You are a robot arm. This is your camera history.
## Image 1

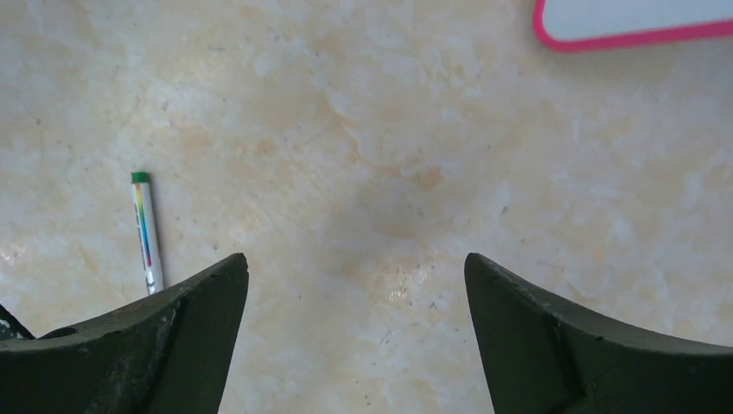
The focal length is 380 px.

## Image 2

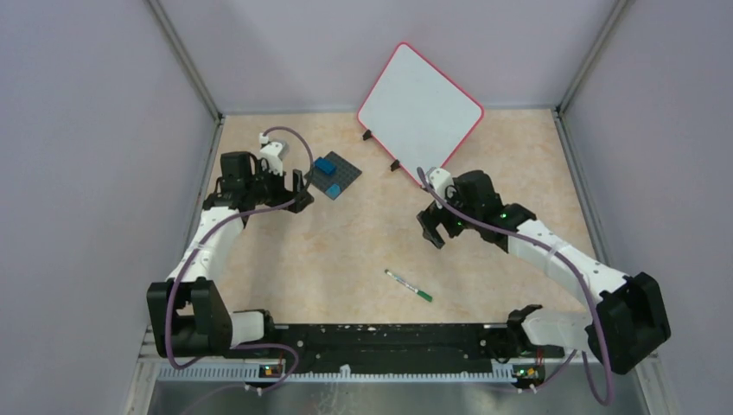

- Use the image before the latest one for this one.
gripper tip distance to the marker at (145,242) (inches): 6.8
